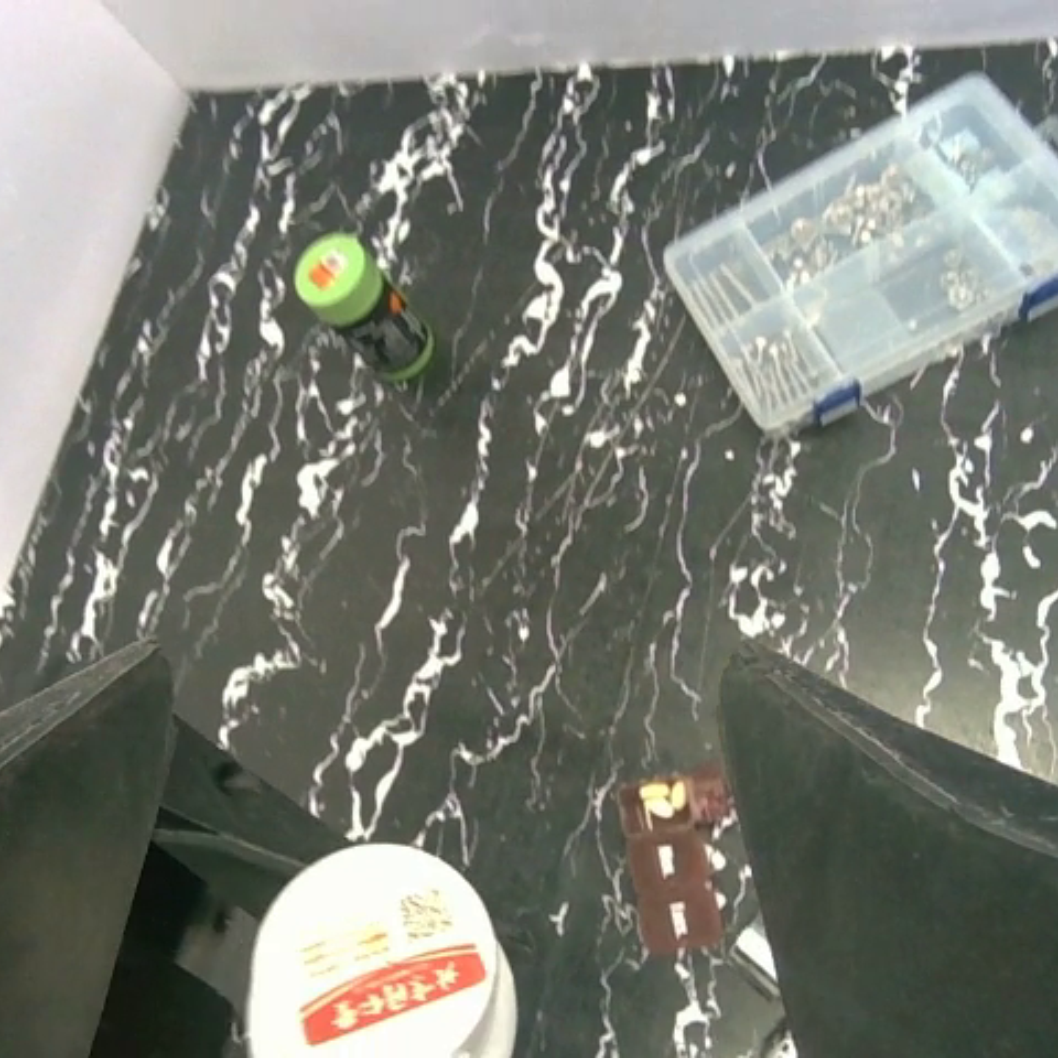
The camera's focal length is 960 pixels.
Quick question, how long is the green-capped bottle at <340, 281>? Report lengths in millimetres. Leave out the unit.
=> 112
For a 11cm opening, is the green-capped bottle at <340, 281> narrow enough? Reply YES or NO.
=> YES
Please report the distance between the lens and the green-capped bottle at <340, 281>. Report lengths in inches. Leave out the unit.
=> 23.1
